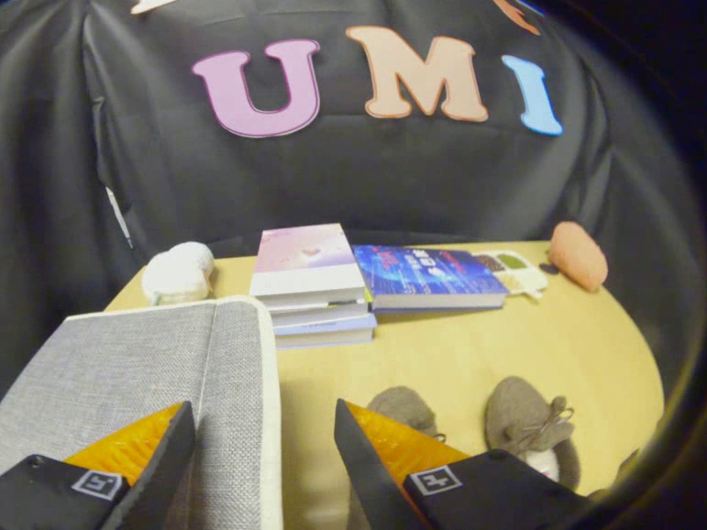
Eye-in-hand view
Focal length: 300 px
From the camera's viewpoint, the closer of the point at (140, 439) and the point at (184, 415) is the point at (140, 439).
The camera sees the point at (71, 200) at a depth of 48.0 centimeters.
The point at (71, 200) and the point at (184, 415) are 76.2 centimeters apart.
The point at (342, 171) has a depth from the camera of 75.1 centimeters.
The distance from the camera to the point at (484, 364) is 37.5 centimeters.
